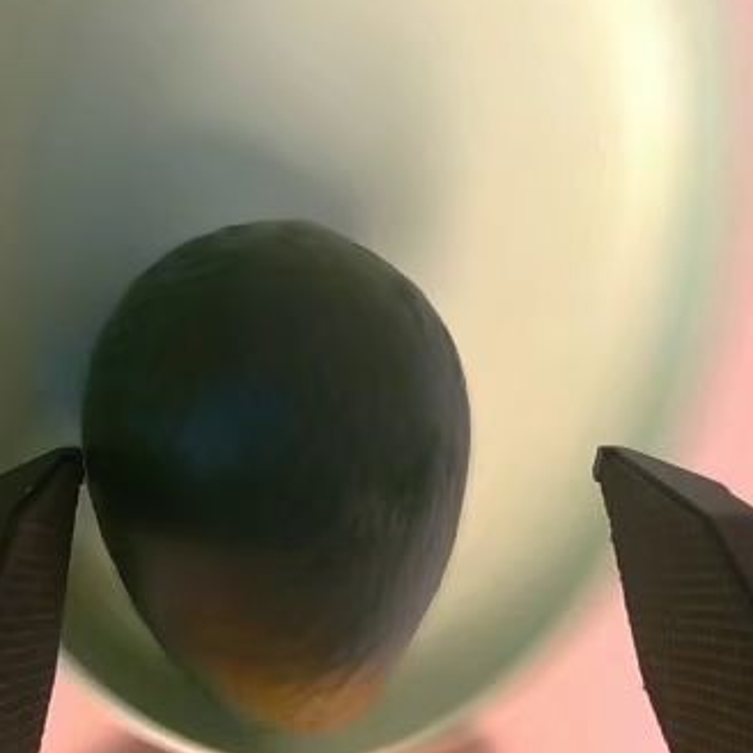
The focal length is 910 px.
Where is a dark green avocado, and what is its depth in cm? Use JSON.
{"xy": [276, 464], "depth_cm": 10.6}
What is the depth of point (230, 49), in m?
0.143
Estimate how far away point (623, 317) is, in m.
0.210
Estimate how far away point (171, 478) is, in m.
0.109
